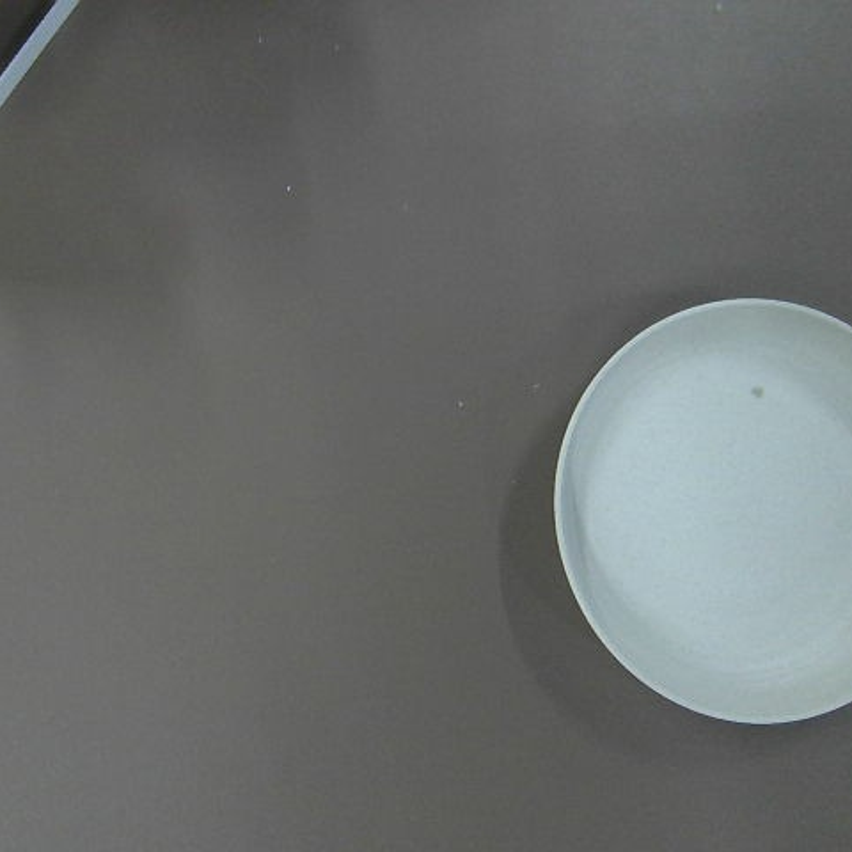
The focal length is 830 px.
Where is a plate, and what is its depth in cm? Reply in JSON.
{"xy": [719, 469], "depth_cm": 42.7}
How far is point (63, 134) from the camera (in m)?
0.481
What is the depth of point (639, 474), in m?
0.427
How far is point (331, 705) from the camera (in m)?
0.411
